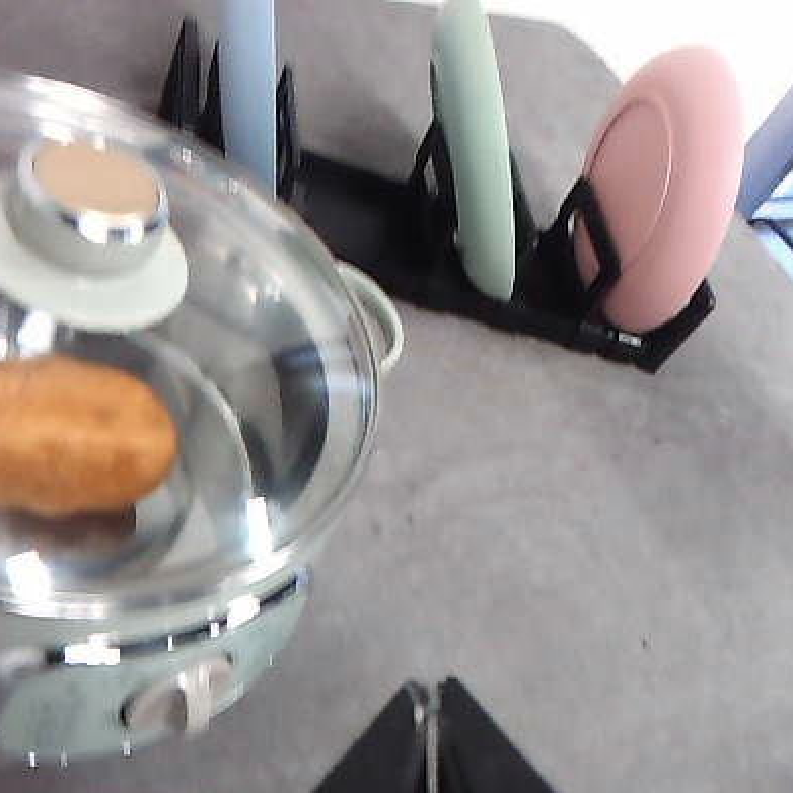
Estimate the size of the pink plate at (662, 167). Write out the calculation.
Actual size ≈ 18.6 cm
Edges: (663, 53), (663, 321)
Size in pixels = 321 − 53 = 268 px
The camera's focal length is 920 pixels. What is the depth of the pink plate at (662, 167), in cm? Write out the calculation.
Distance from the camera = focal length × actual size ÷ size in pixels = 920 × 18.6 ÷ 268 = 63.9 cm
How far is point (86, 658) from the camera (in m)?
0.28
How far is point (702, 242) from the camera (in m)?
0.63
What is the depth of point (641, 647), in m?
0.57
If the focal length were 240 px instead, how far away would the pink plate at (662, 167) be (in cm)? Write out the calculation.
Distance from the camera = focal length × actual size ÷ size in pixels = 240 × 18.6 ÷ 268 = 16.7 cm
